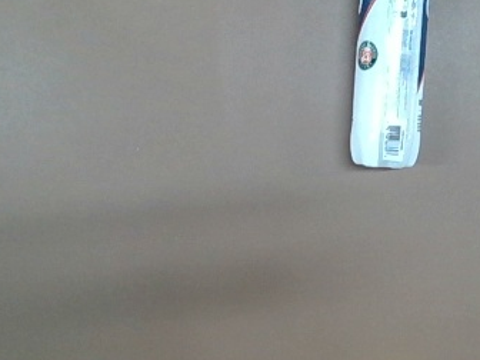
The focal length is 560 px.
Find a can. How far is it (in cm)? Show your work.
Location: (393, 10)
Edge pixels: (356, 61), (423, 65)
Size in the image = sqrt((423 - 356)^2 + (65 - 61)^2) = 67 px
True size: about 7.0 cm
Distance from the camera = focal length * true size / size in the image = 560 * 7.0 / 67 = 58.5 cm
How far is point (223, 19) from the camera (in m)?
0.629
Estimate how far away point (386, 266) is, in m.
0.666
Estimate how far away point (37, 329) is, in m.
0.691
